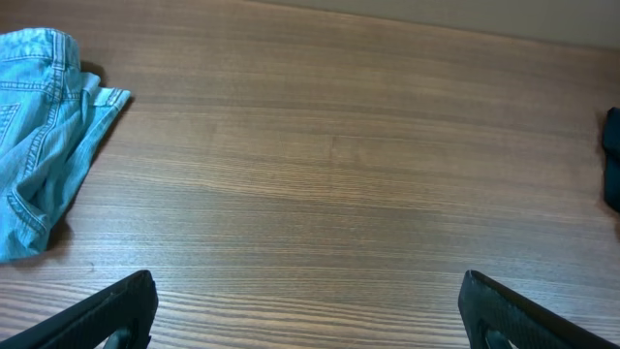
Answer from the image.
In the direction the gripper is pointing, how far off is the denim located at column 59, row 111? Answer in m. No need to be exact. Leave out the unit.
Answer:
0.31
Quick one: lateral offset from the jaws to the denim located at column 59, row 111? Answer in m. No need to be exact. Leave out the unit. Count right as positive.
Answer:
-0.31
